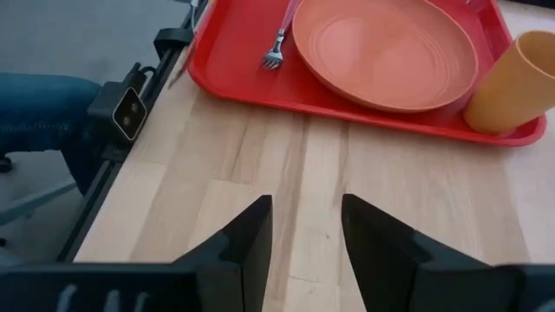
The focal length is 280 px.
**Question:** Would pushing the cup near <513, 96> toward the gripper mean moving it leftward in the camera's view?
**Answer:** Yes

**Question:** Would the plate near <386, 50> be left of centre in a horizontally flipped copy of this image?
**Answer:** Yes

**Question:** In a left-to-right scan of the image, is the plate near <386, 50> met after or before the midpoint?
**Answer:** After

